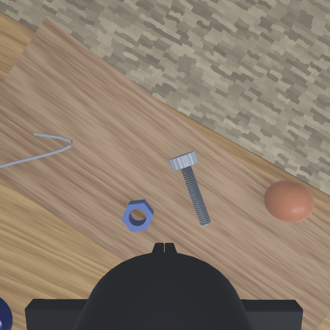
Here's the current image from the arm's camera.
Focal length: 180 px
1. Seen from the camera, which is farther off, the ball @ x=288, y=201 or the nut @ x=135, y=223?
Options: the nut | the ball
the nut
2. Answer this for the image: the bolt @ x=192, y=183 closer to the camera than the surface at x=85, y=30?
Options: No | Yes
Yes
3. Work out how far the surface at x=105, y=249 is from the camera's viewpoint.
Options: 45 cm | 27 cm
27 cm
